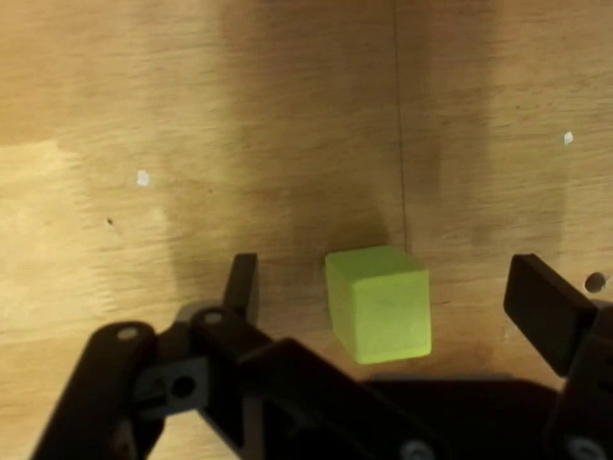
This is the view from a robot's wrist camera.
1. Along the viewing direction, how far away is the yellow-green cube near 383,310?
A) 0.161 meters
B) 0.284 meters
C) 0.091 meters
A
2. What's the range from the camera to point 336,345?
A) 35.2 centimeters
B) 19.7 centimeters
B
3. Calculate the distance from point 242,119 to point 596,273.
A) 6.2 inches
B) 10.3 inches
A
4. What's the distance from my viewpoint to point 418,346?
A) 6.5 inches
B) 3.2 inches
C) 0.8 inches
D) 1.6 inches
A
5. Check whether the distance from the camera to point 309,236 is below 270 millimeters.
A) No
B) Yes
B
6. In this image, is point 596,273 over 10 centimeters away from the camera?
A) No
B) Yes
B
